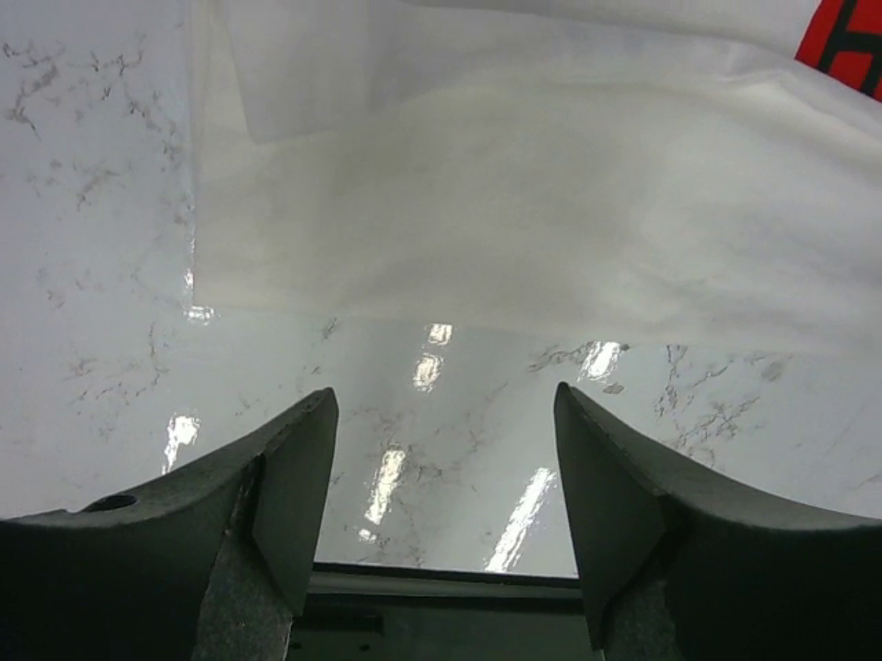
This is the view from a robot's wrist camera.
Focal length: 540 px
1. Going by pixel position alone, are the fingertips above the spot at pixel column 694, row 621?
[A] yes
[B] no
[A] yes
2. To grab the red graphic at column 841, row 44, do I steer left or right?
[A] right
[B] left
[A] right
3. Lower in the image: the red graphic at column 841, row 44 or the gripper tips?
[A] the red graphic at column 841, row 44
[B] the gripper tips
[B] the gripper tips
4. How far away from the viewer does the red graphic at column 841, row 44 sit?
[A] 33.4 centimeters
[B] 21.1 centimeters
[B] 21.1 centimeters
